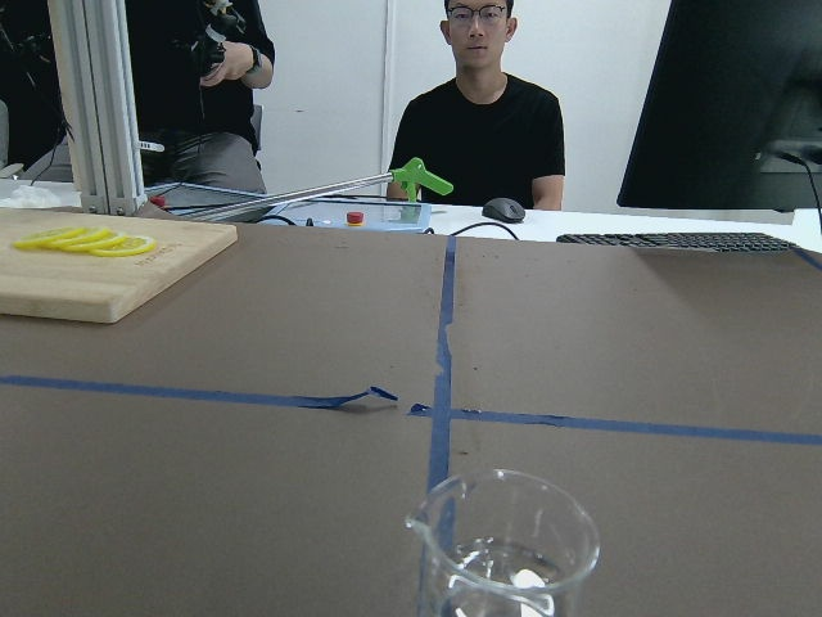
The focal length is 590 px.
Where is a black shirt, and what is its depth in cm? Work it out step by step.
Pixel: (492, 148)
Edge pixels: (397, 135), (563, 143)
Apparent size = √((563 − 397)² + (143 − 135)²) = 166 px
Actual size ≈ 46.6 cm
Distance from the camera = focal length × actual size / apparent size = 590 × 46.6 / 166 = 165.6 cm
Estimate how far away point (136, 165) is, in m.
0.689
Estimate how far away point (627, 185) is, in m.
0.739
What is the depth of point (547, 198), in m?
1.634
